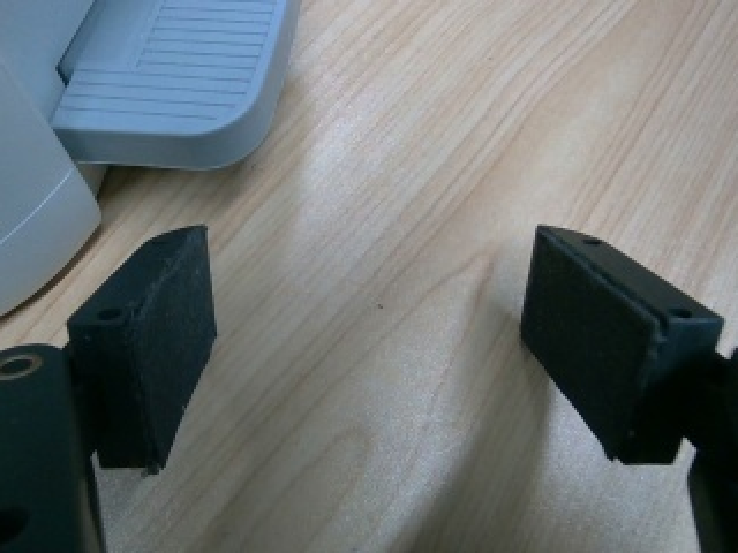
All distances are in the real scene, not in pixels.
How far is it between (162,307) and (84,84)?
0.05 metres

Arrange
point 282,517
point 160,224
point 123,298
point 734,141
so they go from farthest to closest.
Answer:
point 734,141, point 160,224, point 282,517, point 123,298

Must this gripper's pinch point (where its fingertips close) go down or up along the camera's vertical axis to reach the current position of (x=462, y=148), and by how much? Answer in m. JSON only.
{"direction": "up", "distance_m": 0.034}

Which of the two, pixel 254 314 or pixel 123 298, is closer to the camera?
pixel 123 298

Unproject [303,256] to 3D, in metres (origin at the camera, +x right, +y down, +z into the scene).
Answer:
(-0.015, -0.004, 0.111)

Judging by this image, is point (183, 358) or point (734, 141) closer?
point (183, 358)

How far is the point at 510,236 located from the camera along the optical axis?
0.386 feet

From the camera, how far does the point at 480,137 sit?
13.0 centimetres

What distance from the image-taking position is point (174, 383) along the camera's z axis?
0.250 ft

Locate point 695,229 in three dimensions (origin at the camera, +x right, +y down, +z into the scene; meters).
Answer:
(0.077, -0.011, 0.122)

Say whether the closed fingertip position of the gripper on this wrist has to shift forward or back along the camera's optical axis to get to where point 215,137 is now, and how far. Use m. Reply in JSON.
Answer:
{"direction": "back", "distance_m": 0.023}

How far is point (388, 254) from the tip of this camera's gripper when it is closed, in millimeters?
7

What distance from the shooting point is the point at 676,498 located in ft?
0.31

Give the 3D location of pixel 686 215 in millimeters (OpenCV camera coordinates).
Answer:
(75, -15, 124)

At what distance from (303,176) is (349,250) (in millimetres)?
23

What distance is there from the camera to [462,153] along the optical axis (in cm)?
12.7

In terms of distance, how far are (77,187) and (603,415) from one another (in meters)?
0.10

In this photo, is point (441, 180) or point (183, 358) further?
point (441, 180)

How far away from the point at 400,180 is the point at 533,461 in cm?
6.8

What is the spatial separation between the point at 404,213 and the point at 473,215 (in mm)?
16

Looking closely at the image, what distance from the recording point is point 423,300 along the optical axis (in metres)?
0.11

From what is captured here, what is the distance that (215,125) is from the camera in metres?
0.09

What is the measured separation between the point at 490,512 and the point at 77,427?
0.07m

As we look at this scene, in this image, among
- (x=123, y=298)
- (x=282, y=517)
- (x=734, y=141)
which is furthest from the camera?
(x=734, y=141)

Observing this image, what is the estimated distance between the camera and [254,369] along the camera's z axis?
0.10 m

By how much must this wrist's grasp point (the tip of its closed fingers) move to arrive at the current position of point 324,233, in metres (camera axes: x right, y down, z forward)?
(-0.013, -0.012, 0.002)

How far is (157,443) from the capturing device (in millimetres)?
69
